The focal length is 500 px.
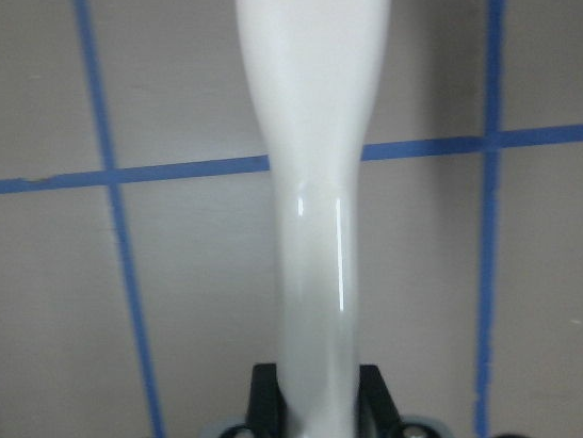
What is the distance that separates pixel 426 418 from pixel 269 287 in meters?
0.15

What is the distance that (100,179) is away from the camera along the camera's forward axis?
33.5 cm

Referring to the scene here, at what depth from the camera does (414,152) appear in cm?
30.2

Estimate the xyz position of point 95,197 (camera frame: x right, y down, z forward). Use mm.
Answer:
(-136, -15, 339)

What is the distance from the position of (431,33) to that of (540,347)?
21.2 centimetres

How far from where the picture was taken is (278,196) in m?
0.14

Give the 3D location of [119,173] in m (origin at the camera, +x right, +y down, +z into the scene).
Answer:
(-0.116, -0.031, 0.331)

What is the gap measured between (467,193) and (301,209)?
0.651 ft

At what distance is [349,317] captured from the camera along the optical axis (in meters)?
0.14

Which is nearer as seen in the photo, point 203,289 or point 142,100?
point 142,100

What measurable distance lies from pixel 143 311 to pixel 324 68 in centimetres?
27.8

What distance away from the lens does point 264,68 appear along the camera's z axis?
137 mm

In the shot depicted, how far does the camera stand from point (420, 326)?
1.095 feet

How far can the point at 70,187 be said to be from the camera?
0.34 m

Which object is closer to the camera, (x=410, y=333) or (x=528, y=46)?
(x=528, y=46)

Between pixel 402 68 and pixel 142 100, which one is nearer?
pixel 402 68

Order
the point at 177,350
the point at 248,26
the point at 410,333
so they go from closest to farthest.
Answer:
the point at 248,26 → the point at 410,333 → the point at 177,350

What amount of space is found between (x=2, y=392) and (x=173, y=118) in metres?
0.28

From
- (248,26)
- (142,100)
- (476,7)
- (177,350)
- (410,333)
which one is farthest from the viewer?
(177,350)

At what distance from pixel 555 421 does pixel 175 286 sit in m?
0.28

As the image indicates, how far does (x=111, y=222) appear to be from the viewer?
343 mm

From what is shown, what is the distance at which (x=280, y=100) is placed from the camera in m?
0.14

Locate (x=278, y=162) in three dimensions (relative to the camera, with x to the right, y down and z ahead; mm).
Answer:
(-4, -16, 140)
